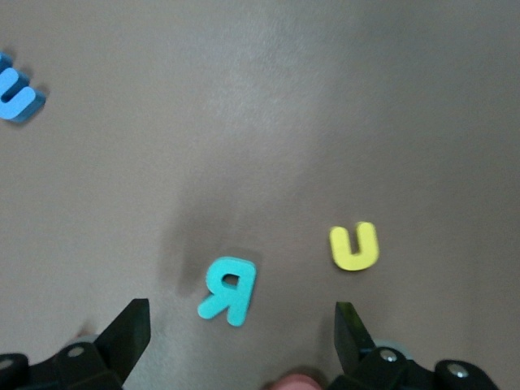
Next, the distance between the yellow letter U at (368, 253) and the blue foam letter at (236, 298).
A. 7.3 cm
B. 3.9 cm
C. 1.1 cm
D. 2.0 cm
A. 7.3 cm
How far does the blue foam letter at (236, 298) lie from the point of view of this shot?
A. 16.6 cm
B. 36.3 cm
A. 16.6 cm
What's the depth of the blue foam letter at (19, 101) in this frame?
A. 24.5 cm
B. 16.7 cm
B. 16.7 cm
